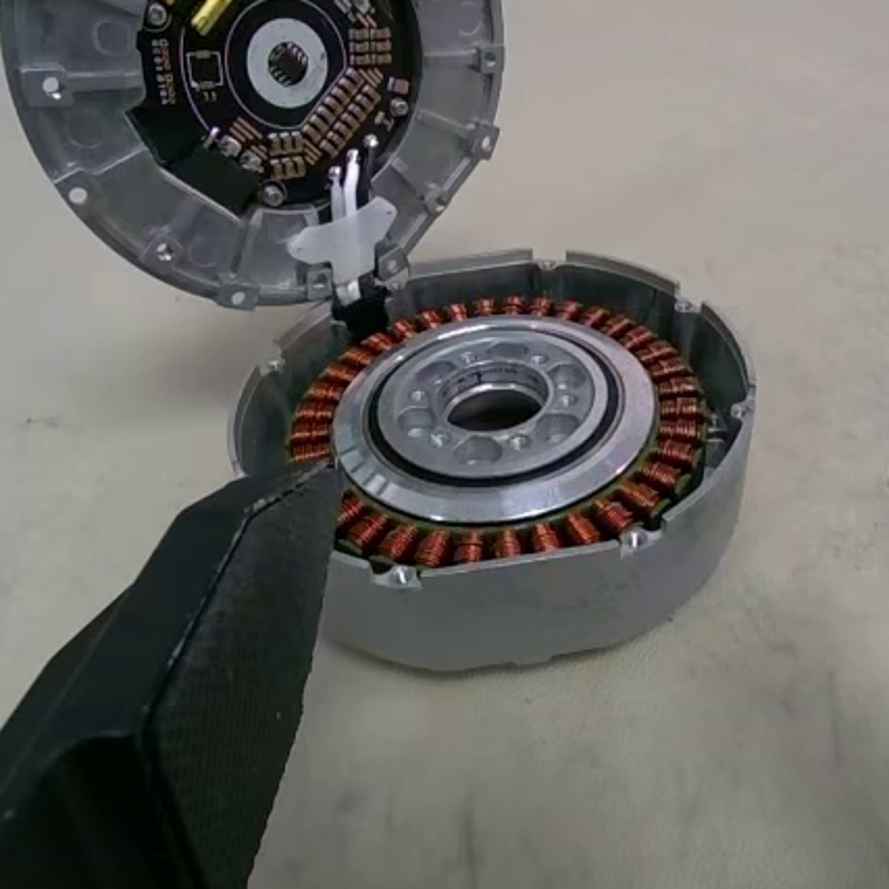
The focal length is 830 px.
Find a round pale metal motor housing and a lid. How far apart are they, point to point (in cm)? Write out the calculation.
Round pale metal motor housing: pixel (531, 608), depth ≈ 12.4 cm
Lid: pixel (259, 88), depth ≈ 15.3 cm
Gap in the image plane ≈ 10.4 cm
Depth gap = 15.3 - 12.4 = 2.9 cm
Distance = sqrt(gap in the image plane^2 + depth gap^2) = sqrt(10.4^2 + 2.9^2) = 10.8 cm
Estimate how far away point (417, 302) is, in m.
0.183
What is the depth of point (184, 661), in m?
0.061
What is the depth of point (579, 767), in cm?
11.8
